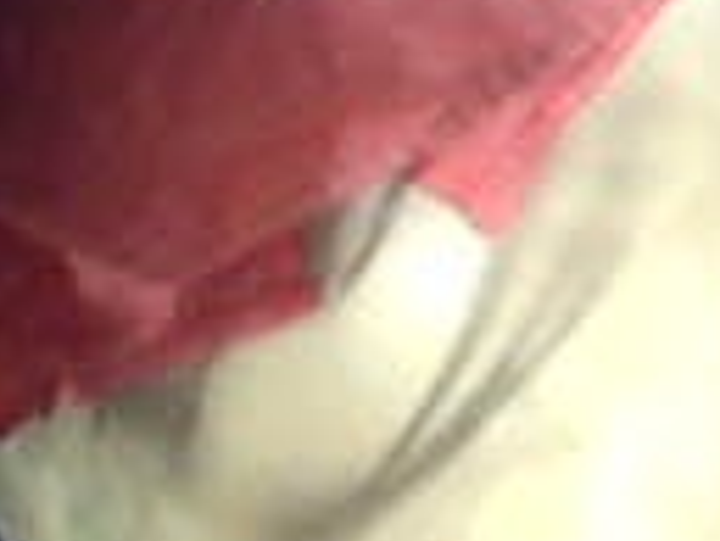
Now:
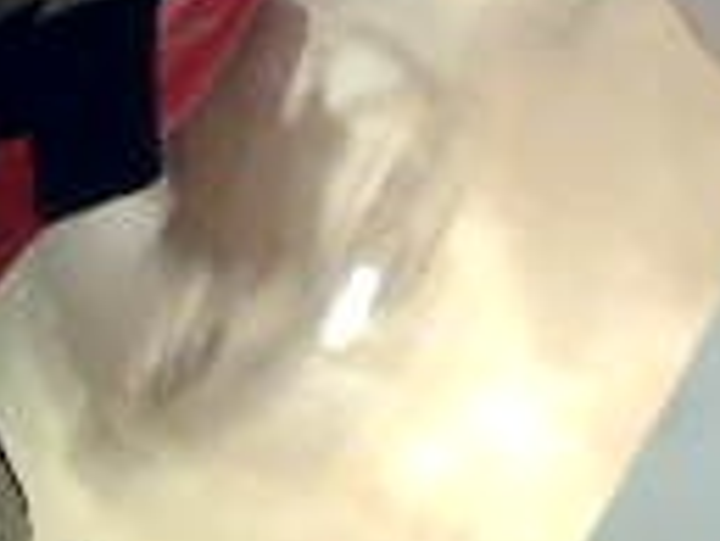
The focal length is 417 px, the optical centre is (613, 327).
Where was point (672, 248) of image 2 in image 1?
out of view
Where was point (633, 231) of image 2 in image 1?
out of view
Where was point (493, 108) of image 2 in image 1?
out of view
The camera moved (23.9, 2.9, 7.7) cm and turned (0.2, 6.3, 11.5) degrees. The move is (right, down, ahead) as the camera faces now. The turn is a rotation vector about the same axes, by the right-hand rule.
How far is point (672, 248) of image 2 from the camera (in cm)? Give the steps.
Match in image 1: out of view, so can't triangulate
Estimated depth: about 22.0 cm
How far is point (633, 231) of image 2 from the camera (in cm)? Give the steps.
Match in image 1: out of view, so can't triangulate
Estimated depth: about 20.4 cm
